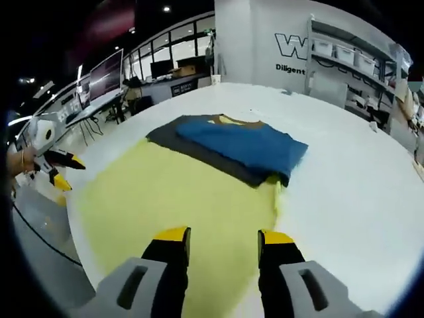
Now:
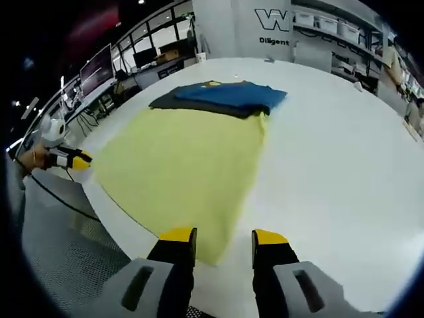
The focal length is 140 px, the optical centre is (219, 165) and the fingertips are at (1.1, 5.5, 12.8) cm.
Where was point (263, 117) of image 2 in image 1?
[279, 188]
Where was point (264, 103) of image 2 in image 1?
[281, 167]
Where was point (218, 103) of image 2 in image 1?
[224, 156]
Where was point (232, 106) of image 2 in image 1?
[241, 164]
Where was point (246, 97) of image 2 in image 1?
[259, 152]
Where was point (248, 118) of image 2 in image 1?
[260, 187]
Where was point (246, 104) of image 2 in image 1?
[258, 164]
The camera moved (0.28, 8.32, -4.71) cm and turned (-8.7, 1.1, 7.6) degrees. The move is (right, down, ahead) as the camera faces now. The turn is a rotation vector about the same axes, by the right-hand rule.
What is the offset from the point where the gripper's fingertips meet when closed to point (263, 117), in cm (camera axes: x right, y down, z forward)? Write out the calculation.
Same point in image 1: (279, 188)
Lens distortion: too large to triangulate
Depth ≈ 23.8 cm
Right of the camera ≈ 8.0 cm
Down from the camera ≈ -8.9 cm
Offset = (right, down, depth) − fingertips = (8.0, -8.9, 23.8) − (1.1, 5.5, 12.8) = (6.9, -14.4, 11.0) cm
Between the fingers? no
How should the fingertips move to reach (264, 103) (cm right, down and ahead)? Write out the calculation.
Same point in image 1: (281, 167)
Lens distortion: too large to triangulate
Depth ≈ 25.7 cm
Right of the camera ≈ 9.1 cm
Down from the camera ≈ -12.9 cm
Offset = (right, down, depth) − fingertips = (9.1, -12.9, 25.7) − (1.1, 5.5, 12.8) = (8.0, -18.4, 12.9) cm
Between the fingers? no
